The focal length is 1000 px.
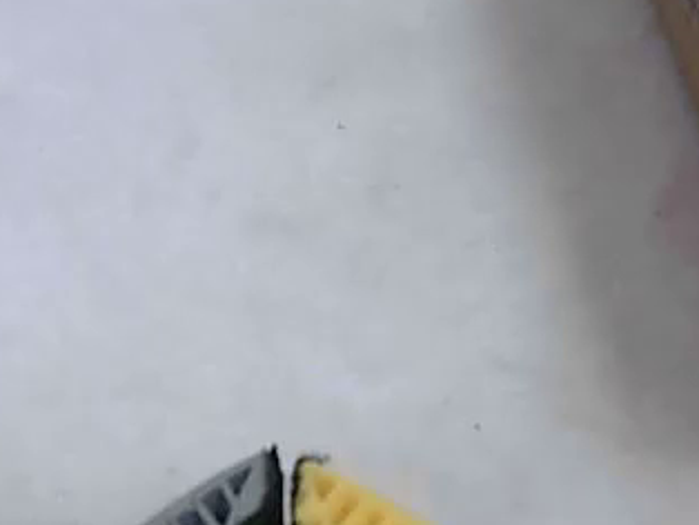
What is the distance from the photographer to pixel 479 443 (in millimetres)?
211

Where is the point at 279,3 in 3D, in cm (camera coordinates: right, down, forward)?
(-2.0, -7.4, 29.4)

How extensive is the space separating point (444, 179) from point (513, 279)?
0.116ft

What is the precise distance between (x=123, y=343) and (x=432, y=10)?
124mm

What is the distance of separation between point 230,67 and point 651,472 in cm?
15.4

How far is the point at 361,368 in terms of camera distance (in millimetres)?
226

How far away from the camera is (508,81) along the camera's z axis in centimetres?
26.2

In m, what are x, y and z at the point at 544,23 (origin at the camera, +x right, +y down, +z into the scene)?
(0.051, -0.063, 0.269)

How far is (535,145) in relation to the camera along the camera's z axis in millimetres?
252

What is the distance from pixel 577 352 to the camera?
8.57 inches

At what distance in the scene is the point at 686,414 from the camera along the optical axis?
20.8cm

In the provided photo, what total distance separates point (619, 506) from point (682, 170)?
0.274 feet

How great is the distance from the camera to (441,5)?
0.28m

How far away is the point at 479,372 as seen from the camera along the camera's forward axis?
0.723 feet

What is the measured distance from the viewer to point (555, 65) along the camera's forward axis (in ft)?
0.86

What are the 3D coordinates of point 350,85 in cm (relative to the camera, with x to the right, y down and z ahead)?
(0.0, -4.7, 27.2)

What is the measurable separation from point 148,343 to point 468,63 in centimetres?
11.0

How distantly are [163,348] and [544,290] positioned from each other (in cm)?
8.9
